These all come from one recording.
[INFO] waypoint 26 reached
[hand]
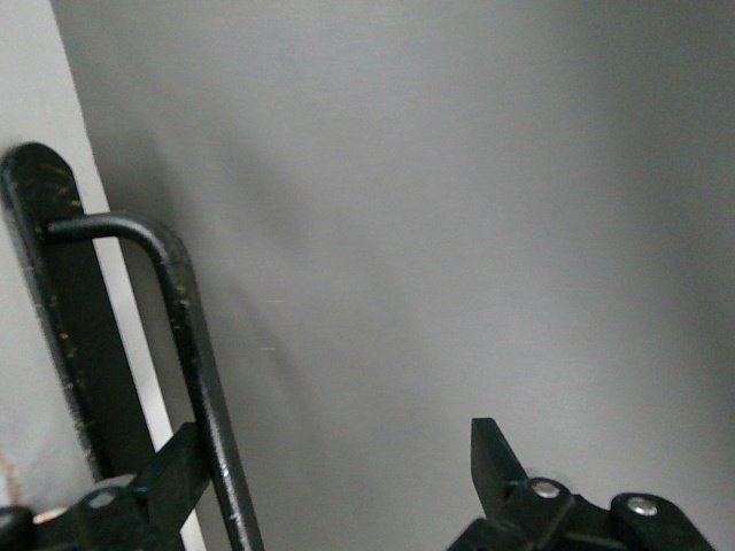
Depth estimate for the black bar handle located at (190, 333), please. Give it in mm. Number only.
139
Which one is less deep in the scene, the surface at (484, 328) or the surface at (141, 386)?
surface at (141, 386)
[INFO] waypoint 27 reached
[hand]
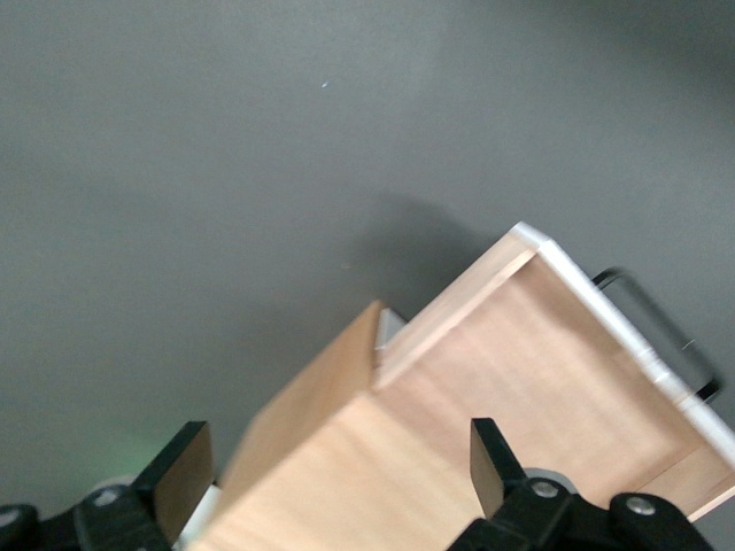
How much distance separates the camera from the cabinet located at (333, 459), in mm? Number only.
384
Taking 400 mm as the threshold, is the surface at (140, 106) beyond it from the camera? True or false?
true
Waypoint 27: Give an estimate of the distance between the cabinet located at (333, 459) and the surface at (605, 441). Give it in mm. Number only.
284
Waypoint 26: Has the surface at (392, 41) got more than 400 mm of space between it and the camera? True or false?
false
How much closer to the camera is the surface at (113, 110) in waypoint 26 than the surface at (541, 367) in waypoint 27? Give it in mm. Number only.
179
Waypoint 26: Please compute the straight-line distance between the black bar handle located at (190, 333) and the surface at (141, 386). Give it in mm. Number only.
67
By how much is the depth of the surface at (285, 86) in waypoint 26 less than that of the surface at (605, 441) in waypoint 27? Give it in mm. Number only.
196
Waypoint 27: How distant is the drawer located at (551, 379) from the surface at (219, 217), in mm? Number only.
413
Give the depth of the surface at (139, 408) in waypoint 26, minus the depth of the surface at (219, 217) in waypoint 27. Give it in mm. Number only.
-362
